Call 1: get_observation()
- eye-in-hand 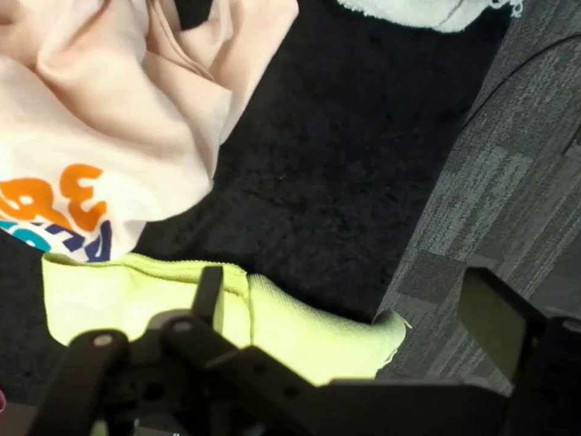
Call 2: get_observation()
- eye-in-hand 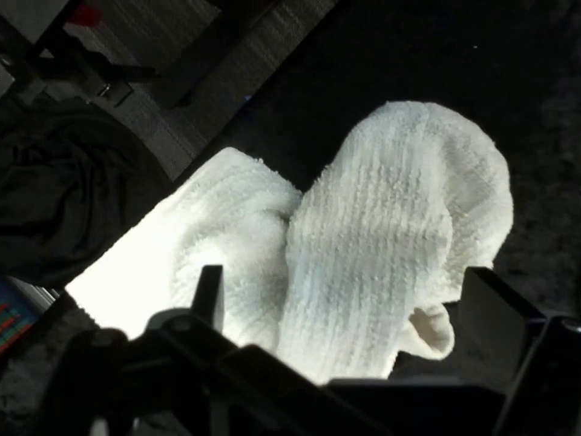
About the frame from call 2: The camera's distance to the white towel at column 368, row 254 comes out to 171mm.
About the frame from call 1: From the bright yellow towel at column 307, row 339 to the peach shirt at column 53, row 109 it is 228mm.
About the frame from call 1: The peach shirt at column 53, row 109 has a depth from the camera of 189mm.
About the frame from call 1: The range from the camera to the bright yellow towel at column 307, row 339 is 329mm.
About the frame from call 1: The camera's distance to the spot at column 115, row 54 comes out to 195mm.
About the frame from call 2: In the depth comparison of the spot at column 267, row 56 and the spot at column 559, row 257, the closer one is the spot at column 559, row 257.
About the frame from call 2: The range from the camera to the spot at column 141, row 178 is 1153mm.
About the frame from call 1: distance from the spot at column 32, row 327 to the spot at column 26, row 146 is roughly 227mm
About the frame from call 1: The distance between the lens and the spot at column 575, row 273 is 1455mm.
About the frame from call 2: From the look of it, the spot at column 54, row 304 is 289mm from the camera.
